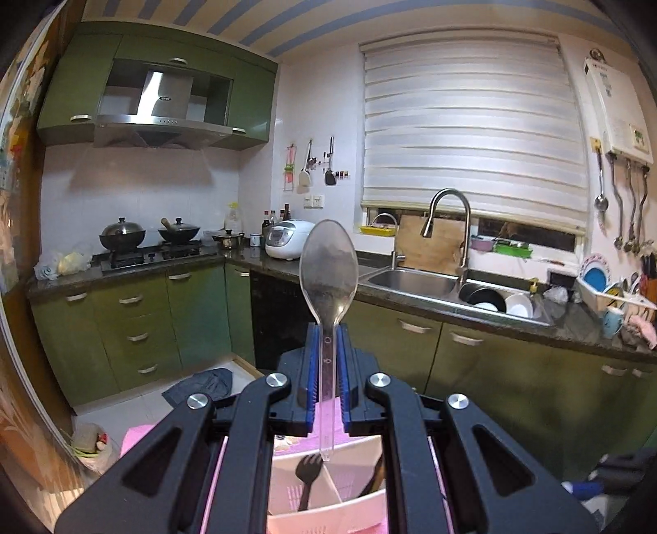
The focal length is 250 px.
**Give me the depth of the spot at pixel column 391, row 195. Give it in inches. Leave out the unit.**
56.3

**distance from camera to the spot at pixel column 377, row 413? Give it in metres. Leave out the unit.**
0.067

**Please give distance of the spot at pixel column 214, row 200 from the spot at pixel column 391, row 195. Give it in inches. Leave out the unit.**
55.1

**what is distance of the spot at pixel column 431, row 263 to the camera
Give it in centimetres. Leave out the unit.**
121.7

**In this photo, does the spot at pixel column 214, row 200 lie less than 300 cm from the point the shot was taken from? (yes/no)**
Yes

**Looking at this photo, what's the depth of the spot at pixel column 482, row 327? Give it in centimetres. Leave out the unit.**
65.7

